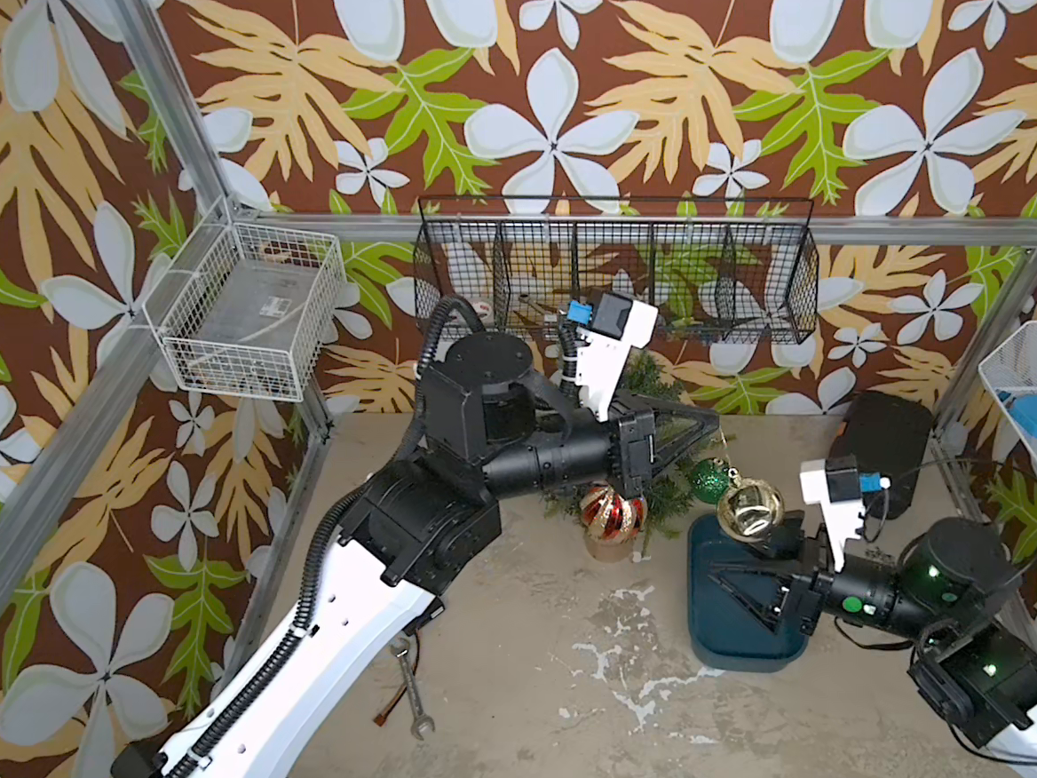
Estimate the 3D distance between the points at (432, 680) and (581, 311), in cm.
64.9
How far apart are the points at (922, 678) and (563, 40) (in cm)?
79.4
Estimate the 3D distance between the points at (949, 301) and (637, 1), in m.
0.677
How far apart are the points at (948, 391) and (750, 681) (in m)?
0.694
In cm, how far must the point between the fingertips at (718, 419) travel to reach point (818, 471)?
9.6
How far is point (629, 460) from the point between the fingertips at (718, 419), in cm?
10.3
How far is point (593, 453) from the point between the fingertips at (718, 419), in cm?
11.5
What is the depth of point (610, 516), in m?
0.708
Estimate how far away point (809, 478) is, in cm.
54.4
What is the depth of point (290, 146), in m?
0.882
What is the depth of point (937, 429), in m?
1.260
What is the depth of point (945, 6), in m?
0.756
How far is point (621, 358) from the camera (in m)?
0.474
